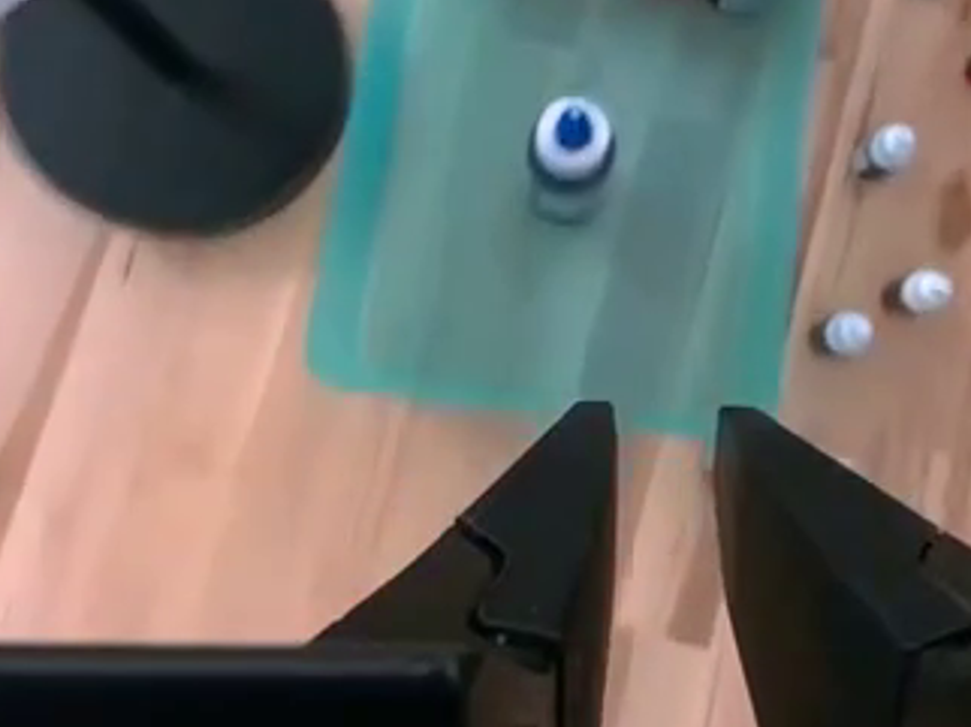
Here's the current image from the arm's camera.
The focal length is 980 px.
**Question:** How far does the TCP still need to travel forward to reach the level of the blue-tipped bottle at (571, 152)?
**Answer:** 0.262 m along the approach axis.

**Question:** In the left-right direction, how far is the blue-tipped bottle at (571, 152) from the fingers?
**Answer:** Should be 0.019 m to the left.

